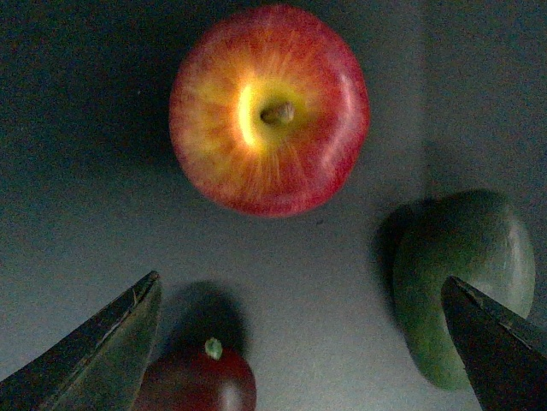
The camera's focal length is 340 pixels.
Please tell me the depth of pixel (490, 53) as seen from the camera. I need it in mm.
Somewhere near 182 mm.
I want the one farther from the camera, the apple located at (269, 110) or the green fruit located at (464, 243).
I'd go with the green fruit.
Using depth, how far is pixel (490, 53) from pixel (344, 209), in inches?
roughly 4.6 in
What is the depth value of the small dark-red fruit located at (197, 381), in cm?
15.0 cm or so.
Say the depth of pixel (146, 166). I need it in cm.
17.6 cm from the camera.
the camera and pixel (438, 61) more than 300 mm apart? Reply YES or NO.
NO
